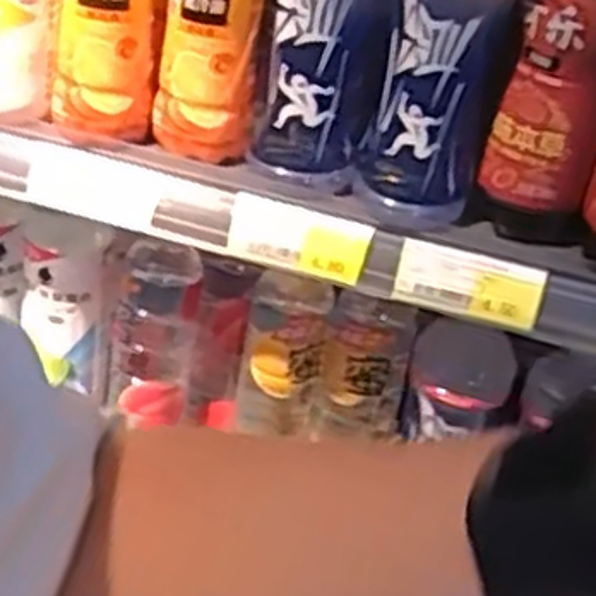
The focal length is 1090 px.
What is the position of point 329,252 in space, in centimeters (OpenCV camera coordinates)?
(1.9, -2.8, 66.0)

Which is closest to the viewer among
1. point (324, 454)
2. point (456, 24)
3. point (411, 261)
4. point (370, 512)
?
point (370, 512)

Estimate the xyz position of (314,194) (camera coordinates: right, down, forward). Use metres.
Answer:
(0.010, -0.064, 0.675)

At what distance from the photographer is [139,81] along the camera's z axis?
688 mm

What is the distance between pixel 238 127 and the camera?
0.690 m

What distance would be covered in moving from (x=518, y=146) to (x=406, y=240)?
0.084 meters

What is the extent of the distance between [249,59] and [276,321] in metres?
0.203

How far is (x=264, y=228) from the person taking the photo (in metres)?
0.667

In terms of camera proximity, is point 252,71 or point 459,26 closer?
point 459,26

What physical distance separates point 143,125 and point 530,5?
0.827 feet

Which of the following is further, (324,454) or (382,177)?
(382,177)

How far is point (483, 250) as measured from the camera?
2.140 ft

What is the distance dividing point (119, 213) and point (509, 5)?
10.59 inches

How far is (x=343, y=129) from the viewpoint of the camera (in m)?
0.655

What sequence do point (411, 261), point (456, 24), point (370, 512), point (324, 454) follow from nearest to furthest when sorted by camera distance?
point (370, 512)
point (324, 454)
point (456, 24)
point (411, 261)

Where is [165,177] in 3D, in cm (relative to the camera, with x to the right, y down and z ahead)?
(-8.3, -7.6, 67.8)

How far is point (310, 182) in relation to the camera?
2.212 ft

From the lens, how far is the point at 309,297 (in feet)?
2.624

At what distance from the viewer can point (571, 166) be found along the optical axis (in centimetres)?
62.6

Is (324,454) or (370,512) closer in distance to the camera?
(370,512)

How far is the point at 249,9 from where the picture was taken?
663 millimetres

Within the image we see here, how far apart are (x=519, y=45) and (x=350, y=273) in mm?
164
